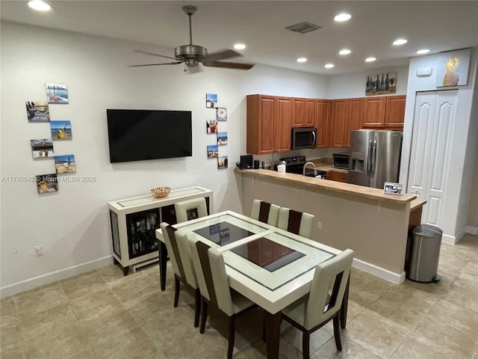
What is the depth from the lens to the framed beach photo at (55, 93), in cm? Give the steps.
Opposite edges: (46, 93), (68, 93)
Real span across the line of sight ≈ 25.0 cm
Span in the image = 68 - 46 = 22 px
Focal length ≈ 280 px
Distance from the camera = focal length · real span / span in the image = 280 · 25.0 / 22 = 318.2 cm
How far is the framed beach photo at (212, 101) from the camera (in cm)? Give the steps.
Opposite edges: (211, 93), (211, 108)
Real span across the line of sight ≈ 23.7 cm
Span in the image = 108 - 93 = 15 px
Distance from the camera = focal length · real span / span in the image = 280 · 23.7 / 15 = 442.4 cm
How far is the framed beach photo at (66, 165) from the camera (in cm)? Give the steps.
Opposite edges: (54, 164), (75, 164)
Real span across the line of sight ≈ 24.6 cm
Span in the image = 75 - 54 = 21 px
Distance from the camera = focal length · real span / span in the image = 280 · 24.6 / 21 = 328.0 cm
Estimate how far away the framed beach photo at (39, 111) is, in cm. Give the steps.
Opposite edges: (26, 111), (49, 111)
Real span across the line of sight ≈ 24.9 cm
Span in the image = 49 - 26 = 23 px
Distance from the camera = focal length · real span / span in the image = 280 · 24.9 / 23 = 303.1 cm
